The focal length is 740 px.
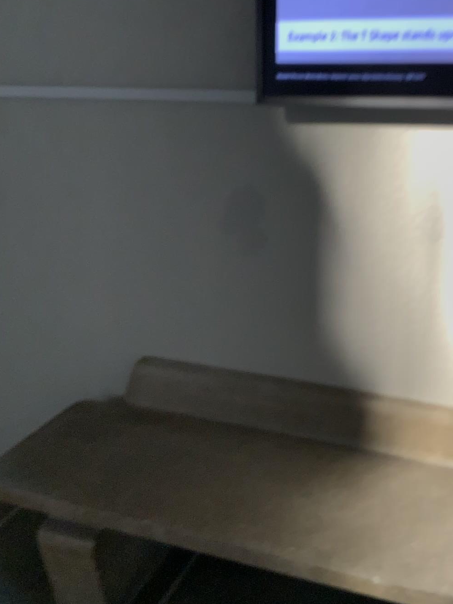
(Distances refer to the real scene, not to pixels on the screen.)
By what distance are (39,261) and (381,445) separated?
47.7 inches

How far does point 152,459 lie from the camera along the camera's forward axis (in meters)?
2.04

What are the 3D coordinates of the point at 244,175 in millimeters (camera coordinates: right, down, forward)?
(49, -349, 2023)

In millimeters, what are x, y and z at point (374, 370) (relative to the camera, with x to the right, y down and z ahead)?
(408, 188, 2039)

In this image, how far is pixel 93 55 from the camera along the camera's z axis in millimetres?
2101

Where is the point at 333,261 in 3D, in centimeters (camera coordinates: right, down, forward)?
(29, -11, 199)

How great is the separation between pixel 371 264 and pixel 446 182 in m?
0.30

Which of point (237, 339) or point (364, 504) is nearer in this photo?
point (364, 504)

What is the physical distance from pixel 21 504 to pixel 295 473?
27.7 inches

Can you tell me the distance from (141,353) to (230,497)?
650 mm

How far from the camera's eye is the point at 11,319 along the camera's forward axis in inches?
99.8

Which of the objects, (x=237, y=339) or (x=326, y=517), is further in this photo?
(x=237, y=339)

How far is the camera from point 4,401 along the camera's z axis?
266 centimetres

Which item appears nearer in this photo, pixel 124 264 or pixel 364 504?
pixel 364 504

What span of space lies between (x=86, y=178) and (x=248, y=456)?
945 millimetres

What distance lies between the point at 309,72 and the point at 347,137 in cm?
20

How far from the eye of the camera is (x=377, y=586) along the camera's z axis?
157 cm

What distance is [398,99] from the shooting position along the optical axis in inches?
68.4

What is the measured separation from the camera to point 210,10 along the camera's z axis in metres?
1.92

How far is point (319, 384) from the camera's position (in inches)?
83.2

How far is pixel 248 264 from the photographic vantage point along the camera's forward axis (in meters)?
2.10
